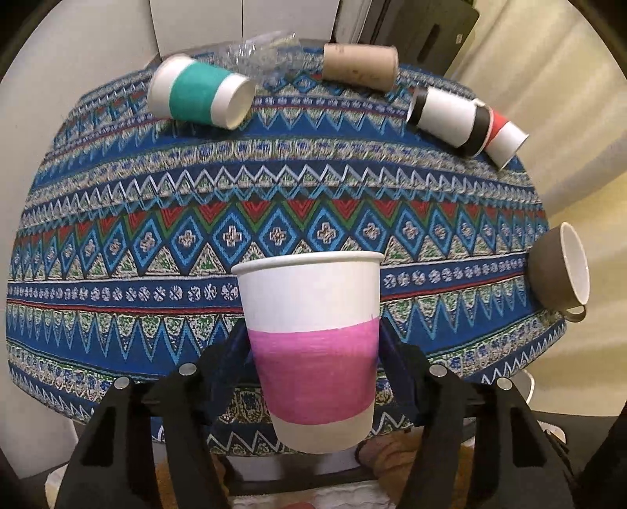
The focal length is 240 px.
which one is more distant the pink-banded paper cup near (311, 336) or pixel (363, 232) pixel (363, 232)
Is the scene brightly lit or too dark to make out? Brightly lit and clear
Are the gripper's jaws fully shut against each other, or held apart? The jaws are held apart, with a cup between them.
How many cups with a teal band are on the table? There is one cup with a teal band.
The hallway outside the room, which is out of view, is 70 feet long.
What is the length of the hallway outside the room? The hallway is 70 feet long.
